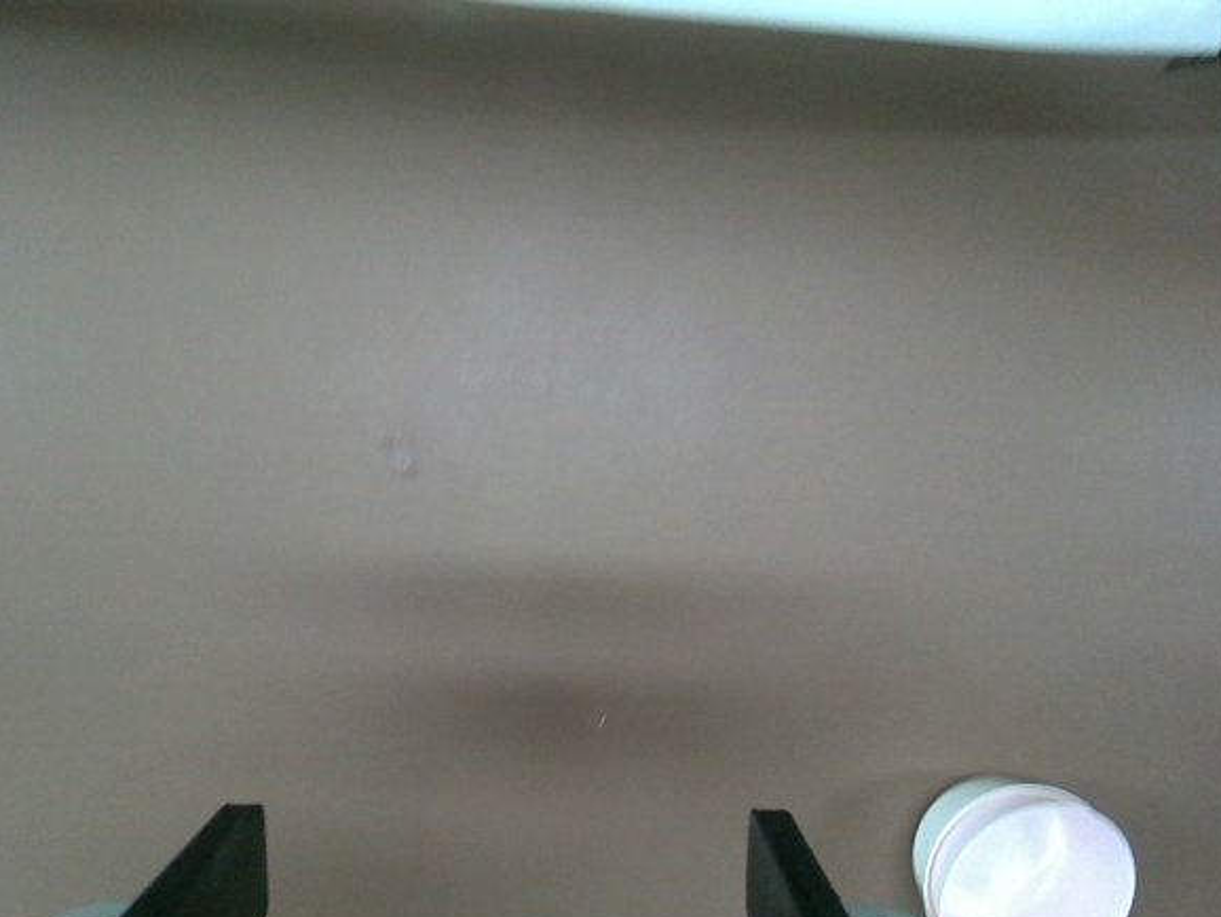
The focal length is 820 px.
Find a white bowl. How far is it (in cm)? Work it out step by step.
Location: (979, 812)
Edges: (922, 897), (1132, 846)
Size in the image = √((1132 − 922)² + (897 − 846)²) = 216 px
Actual size ≈ 12.5 cm
Depth = focal length × actual size / size in the image = 820 × 12.5 / 216 = 47.5 cm
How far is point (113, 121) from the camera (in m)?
0.50
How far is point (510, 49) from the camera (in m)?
0.49
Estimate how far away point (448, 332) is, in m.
0.51
